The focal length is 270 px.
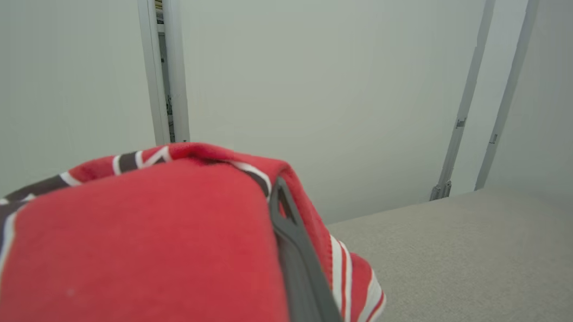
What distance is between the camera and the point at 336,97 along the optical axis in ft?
2.480

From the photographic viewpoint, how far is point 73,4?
43.9 centimetres

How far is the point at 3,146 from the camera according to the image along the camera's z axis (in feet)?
1.478

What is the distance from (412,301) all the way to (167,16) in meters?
0.661

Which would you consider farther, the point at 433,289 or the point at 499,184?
the point at 499,184

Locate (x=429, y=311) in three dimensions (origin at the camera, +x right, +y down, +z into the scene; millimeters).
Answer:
(198, 209, 367)

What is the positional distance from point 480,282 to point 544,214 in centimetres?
37.0

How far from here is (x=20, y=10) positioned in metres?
0.403

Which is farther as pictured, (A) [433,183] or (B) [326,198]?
(A) [433,183]

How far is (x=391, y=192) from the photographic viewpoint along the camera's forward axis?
103.0cm

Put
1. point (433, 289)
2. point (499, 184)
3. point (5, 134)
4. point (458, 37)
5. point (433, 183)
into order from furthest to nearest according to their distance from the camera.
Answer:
point (433, 183) > point (499, 184) > point (458, 37) > point (5, 134) > point (433, 289)

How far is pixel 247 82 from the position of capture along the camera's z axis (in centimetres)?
63.2

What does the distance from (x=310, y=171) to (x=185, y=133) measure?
0.386m

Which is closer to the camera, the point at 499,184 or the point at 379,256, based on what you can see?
the point at 379,256

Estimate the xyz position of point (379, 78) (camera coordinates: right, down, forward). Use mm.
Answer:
(268, -238, 794)

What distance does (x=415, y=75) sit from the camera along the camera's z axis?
2.777 feet

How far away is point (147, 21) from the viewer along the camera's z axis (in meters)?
0.506

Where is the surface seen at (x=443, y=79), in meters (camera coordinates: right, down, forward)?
(0.512, -0.268, 0.904)

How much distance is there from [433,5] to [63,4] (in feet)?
2.929

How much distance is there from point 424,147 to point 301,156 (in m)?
0.515

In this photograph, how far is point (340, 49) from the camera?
0.704 m

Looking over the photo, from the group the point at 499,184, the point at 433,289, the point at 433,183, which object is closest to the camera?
the point at 433,289

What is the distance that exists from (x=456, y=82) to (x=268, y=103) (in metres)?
0.687
